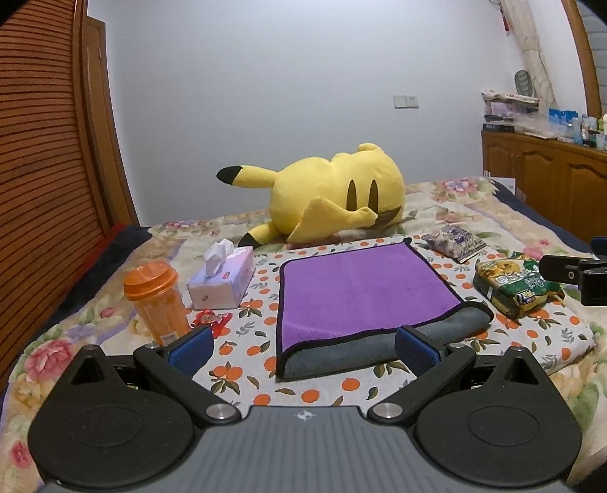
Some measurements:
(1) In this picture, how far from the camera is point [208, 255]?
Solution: Approximately 458 mm.
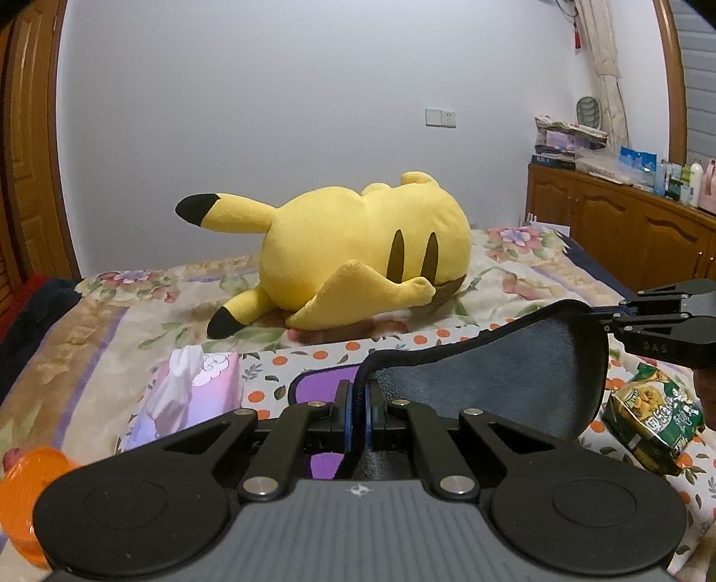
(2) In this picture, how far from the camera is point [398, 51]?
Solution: Approximately 1250 mm.
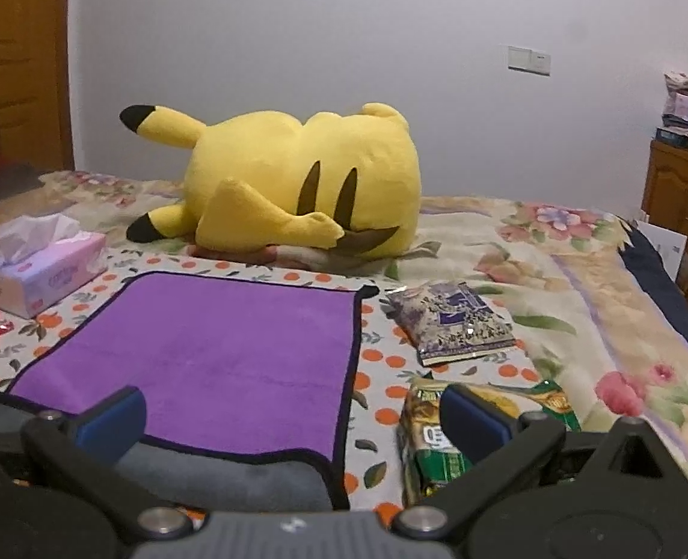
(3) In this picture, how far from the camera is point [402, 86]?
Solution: Approximately 1560 mm.
